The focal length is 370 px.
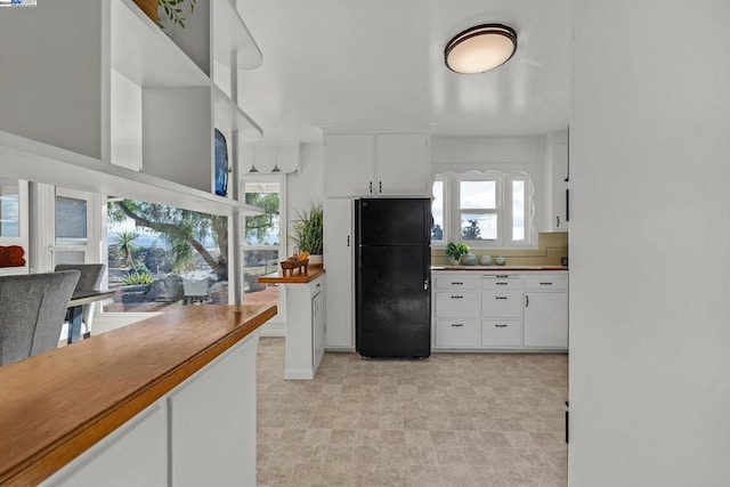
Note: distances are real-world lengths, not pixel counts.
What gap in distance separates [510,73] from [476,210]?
208cm

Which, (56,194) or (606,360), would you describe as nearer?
(606,360)

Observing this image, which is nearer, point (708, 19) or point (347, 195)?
point (708, 19)

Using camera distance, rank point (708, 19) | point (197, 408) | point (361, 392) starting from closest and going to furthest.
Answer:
point (708, 19), point (197, 408), point (361, 392)

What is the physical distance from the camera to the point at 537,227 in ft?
15.1

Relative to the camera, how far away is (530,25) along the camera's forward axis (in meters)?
2.18

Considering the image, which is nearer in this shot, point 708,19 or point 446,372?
point 708,19

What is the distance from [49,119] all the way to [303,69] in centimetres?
244

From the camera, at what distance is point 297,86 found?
3.05m

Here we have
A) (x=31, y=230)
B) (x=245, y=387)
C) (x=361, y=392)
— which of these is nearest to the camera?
(x=245, y=387)

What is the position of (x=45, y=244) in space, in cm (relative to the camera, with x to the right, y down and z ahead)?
(-332, 1, 389)

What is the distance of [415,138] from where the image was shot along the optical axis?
4.08 meters

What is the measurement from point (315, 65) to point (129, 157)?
3255 mm

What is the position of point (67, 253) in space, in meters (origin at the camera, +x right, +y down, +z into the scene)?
(-3.35, 0.12, 4.23)

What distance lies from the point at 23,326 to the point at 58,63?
1734 mm

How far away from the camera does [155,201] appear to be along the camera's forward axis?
1.07 metres

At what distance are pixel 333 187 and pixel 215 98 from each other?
2.97 m

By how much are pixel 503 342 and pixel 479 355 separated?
30 cm

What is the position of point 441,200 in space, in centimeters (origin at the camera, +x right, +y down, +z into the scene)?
(96, -54, 468)

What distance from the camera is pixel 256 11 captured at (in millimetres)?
2037

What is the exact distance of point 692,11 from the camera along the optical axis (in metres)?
0.58

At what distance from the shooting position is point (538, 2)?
1.97 meters

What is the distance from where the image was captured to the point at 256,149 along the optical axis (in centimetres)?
472
